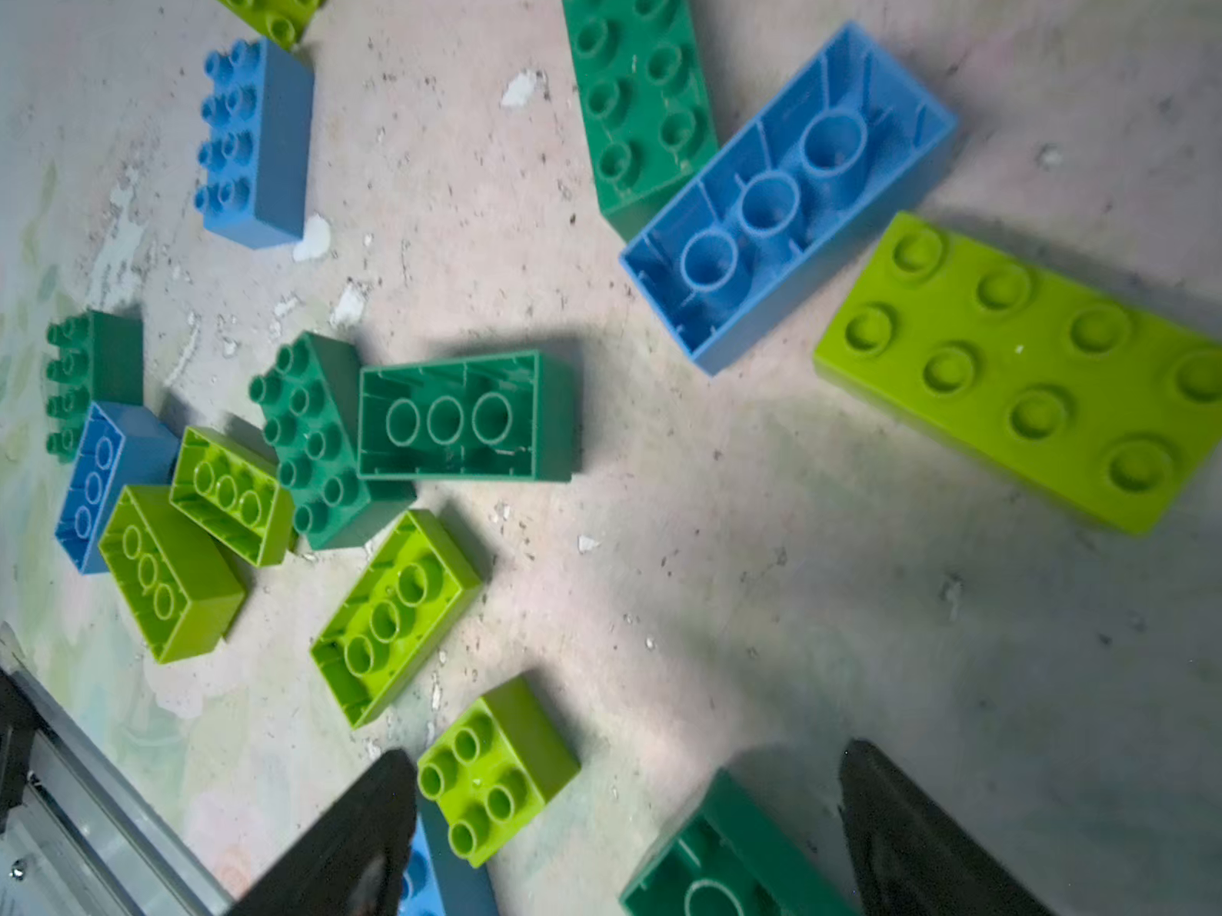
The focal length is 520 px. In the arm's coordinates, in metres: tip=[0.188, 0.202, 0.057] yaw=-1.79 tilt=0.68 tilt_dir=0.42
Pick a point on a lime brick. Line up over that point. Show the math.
Lime brick: at (1056, 379)
Spot straight below the gripper: (694, 691)
Error right in the picture ≈ 0.074 m
Error up in the picture ≈ 0.066 m
Picture right, in the arm's axes = (cos(yaw), sin(yaw)) = (cos(-1.79), sin(-1.79)) = (-0.217, -0.976)
Picture up, in the arm's axes = (-sin(yaw), cos(yaw)) = (0.976, -0.217)
Move = error right × picture right + error up × picture up = 0.074 × (-0.217, -0.976) + 0.066 × (0.976, -0.217) = (0.048, -0.087) m
Target = tip + move = (0.188, 0.202) + (0.048, -0.087) = (0.236, 0.115) m
Length of the move = √(0.048² + (-0.087)²) = 0.099 m
Already lined up (within 0.02 m)? 0.099 ≥ 0.02, so no
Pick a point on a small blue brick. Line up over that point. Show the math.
Small blue brick: at (128, 446)
Spot straight below the gripper: (694, 691)
Error right in the picture ≈ -0.234 m
Error up in the picture ≈ 0.072 m
Picture right, in the arm's axes = (cos(yaw), sin(yaw)) = (cos(-1.79), sin(-1.79)) = (-0.217, -0.976)
Picture up, in the arm's axes = (-sin(yaw), cos(yaw)) = (0.976, -0.217)
Move = error right × picture right + error up × picture up = -0.234 × (-0.217, -0.976) + 0.072 × (0.976, -0.217) = (0.121, 0.213) m
Target = tip + move = (0.188, 0.202) + (0.121, 0.213) = (0.309, 0.415) m
Length of the move = √(0.121² + 0.213²) = 0.245 m
Already lined up (within 0.02 m)? 0.245 ≥ 0.02, so no
